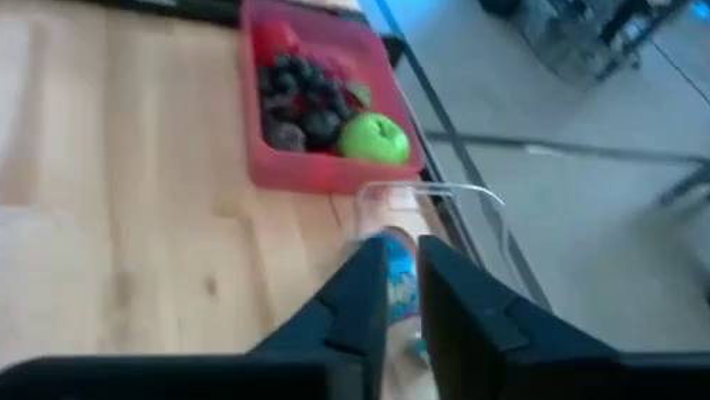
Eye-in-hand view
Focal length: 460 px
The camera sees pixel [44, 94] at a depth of 44 centimetres.
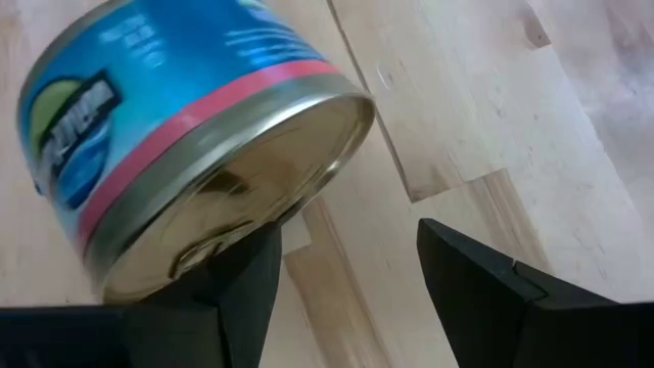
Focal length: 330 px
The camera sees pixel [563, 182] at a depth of 14 centimetres.
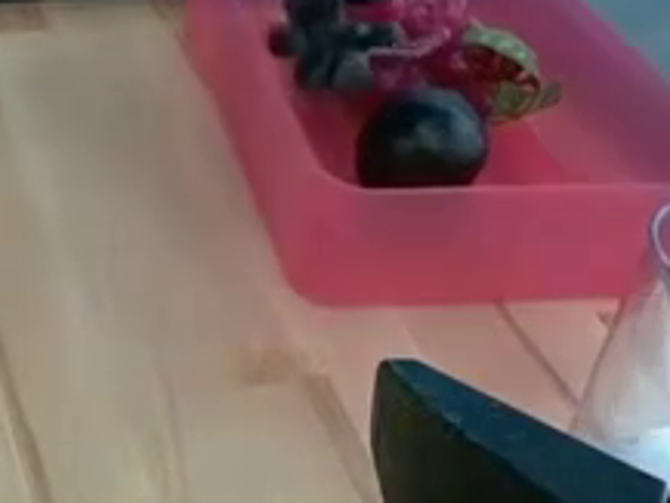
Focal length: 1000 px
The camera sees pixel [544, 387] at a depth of 42 centimetres.
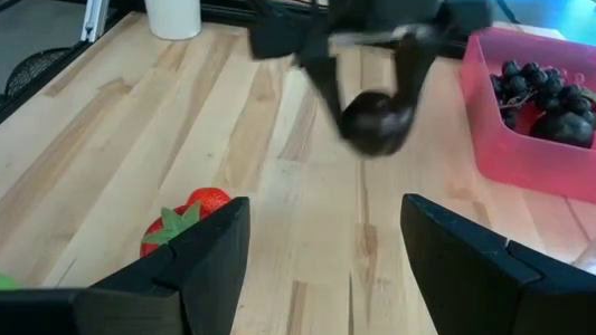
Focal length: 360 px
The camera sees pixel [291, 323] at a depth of 26 centimetres.
